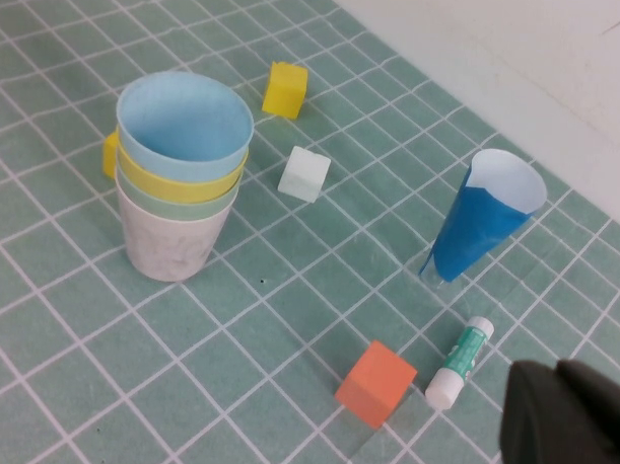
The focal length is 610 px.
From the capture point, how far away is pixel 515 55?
62.2cm

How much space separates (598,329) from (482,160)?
0.685ft

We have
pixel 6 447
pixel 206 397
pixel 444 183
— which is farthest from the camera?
pixel 444 183

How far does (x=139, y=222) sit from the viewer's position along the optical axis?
385 millimetres

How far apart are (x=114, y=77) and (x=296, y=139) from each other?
6.81 inches

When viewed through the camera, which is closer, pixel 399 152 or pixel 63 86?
pixel 63 86

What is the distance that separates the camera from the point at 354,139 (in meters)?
0.59

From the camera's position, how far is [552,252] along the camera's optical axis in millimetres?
570

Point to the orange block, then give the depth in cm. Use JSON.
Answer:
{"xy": [377, 384], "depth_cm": 39.1}

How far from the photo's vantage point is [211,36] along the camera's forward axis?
0.63 meters

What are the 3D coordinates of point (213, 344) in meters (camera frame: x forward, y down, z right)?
(0.416, 0.077, -0.066)

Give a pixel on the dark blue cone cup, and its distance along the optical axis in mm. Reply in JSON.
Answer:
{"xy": [480, 222], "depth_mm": 419}

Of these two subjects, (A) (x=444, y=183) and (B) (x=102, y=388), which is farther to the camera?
(A) (x=444, y=183)

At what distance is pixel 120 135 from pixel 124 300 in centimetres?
13.1

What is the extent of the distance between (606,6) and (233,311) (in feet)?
1.39

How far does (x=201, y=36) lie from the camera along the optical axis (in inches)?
24.57

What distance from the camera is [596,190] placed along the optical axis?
2.062ft

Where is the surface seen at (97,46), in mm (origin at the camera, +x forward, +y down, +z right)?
(573, -173, -197)

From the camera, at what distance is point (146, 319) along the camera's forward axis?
16.30 inches
